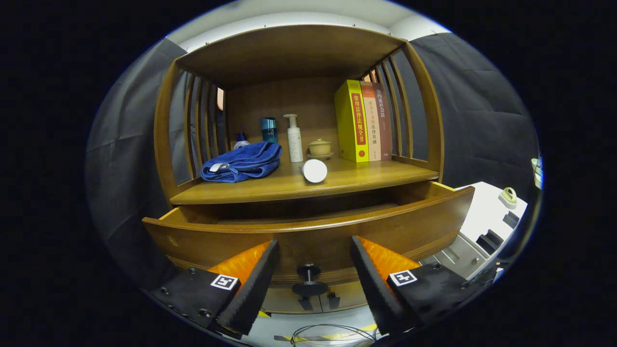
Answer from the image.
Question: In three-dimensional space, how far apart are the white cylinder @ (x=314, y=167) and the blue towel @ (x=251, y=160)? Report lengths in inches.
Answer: 6 inches

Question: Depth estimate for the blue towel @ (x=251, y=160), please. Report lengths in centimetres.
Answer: 32 centimetres

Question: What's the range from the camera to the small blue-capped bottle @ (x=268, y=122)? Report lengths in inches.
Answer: 19 inches

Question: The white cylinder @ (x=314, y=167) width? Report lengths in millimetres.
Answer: 38 millimetres

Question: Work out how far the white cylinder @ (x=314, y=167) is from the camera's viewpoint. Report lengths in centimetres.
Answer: 24 centimetres

